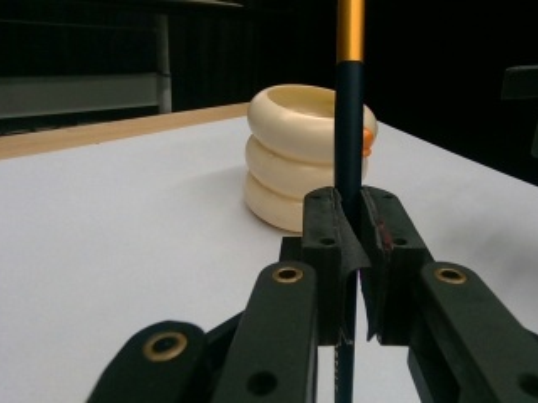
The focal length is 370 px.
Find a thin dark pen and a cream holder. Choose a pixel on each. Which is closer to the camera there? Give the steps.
Thin dark pen: pixel (342, 173), depth: about 9.2 cm
Cream holder: pixel (290, 113), depth: about 25.7 cm
Comparison: 9.2 < 25.7
Closer: thin dark pen
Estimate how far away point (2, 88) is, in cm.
134.5
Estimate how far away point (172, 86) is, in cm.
172.4
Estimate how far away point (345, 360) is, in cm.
9.6
